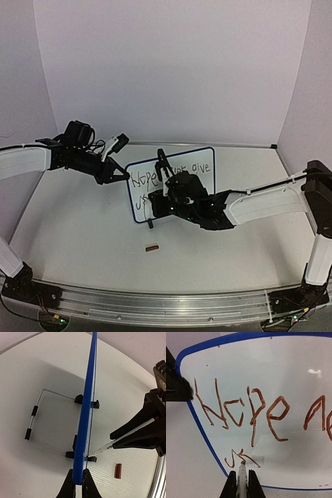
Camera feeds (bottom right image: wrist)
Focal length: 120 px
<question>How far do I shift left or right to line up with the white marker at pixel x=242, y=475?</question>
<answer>Left by 0.3 centimetres</answer>
